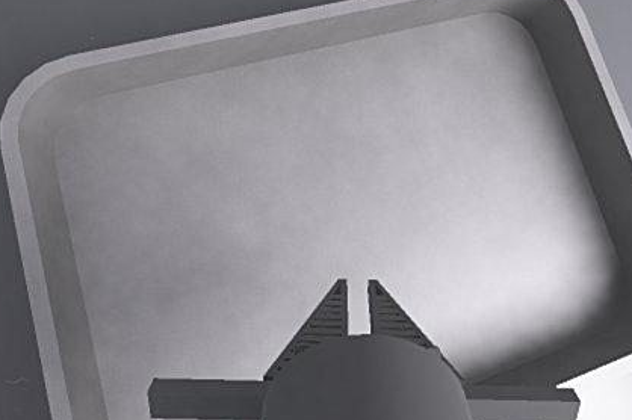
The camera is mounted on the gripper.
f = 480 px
(1) Hey, is the tray at 330,179 within 20 cm of your fingertips right now?
Solution: Yes.
(2) In the wrist camera's image, what's the vertical gap between the point at 68,307 and the gripper's pointing direction?
Solution: 2.0 cm down.
(3) Could you tell me the side and height adjustment to line the gripper up with the point at 623,38?
Solution: 17.8 cm to the right, then 7.7 cm up.
(4) Am I to the right of the point at 68,307, meaning I should slide left?
Solution: Yes.
(5) Where along the depth axis is the point at 623,38, counting from the camera?
Solution: 31.3 cm.
